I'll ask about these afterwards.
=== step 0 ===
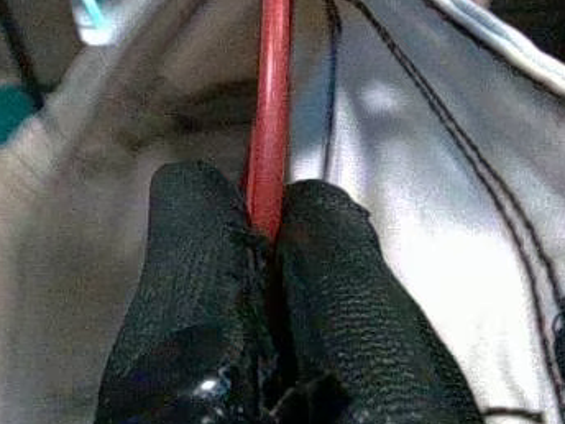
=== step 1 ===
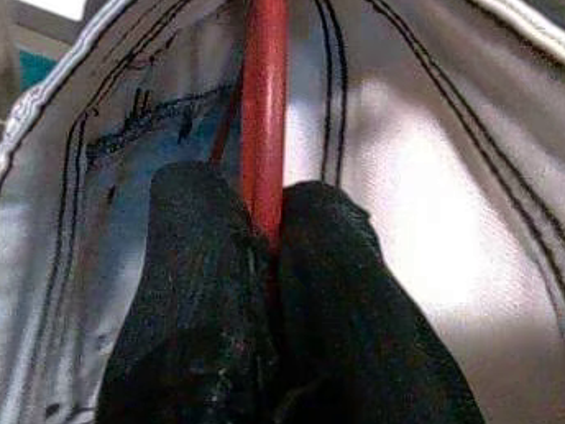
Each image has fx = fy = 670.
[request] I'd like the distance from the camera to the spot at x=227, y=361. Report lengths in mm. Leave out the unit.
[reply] 63
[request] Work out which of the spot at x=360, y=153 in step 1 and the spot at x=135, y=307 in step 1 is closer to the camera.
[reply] spot at x=135, y=307 in step 1
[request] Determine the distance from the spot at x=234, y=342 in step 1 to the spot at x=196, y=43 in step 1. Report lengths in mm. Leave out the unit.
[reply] 78
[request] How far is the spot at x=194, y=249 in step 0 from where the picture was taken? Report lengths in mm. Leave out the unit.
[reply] 69
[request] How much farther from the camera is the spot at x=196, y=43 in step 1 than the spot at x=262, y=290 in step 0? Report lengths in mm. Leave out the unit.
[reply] 57
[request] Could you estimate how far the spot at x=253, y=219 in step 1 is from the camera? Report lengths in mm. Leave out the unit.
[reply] 83
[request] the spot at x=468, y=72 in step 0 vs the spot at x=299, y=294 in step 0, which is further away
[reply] spot at x=468, y=72 in step 0
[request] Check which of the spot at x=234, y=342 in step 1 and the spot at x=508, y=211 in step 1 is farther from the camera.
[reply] spot at x=508, y=211 in step 1
